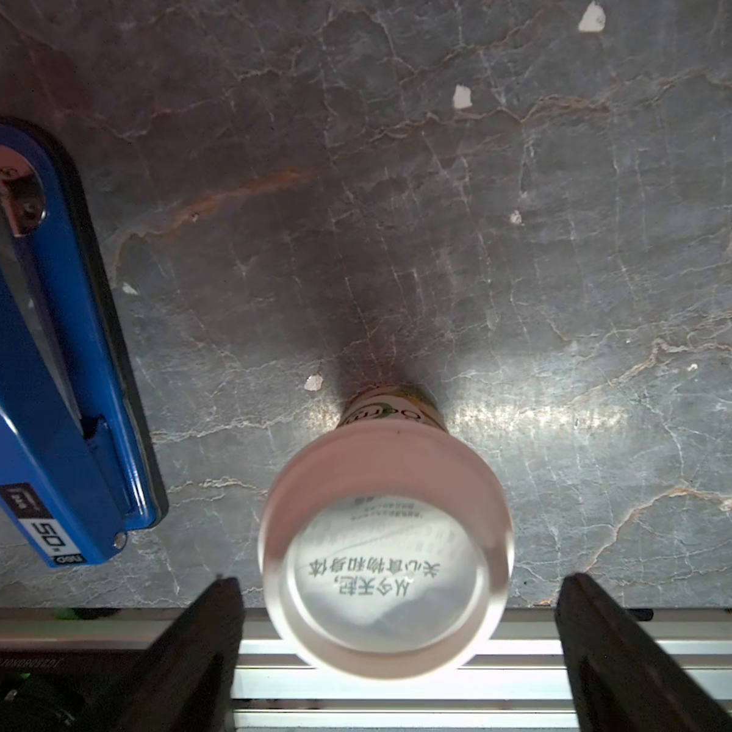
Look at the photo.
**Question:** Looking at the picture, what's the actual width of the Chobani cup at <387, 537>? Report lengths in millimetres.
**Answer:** 68 millimeters

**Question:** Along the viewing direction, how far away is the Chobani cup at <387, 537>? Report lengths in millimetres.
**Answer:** 102 millimeters

